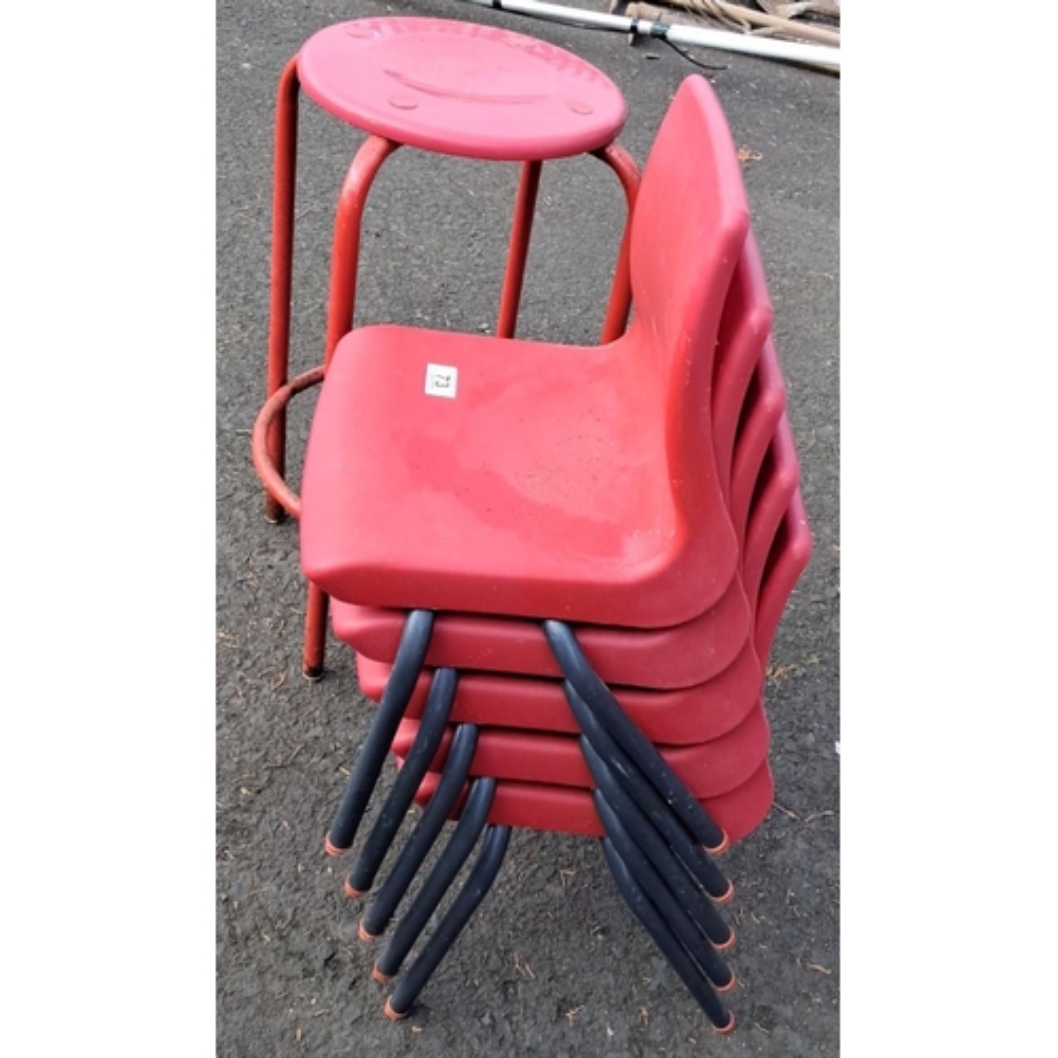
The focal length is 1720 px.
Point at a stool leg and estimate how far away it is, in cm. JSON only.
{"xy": [335, 335], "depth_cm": 160.5}
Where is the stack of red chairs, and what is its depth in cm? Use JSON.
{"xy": [572, 568], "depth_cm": 136.4}
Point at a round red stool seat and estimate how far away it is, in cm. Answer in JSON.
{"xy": [460, 89], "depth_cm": 162.9}
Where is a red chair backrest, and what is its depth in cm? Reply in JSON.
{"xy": [688, 274], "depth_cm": 127.7}
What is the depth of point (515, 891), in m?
1.74
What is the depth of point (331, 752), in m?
1.83
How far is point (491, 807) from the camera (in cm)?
149.2
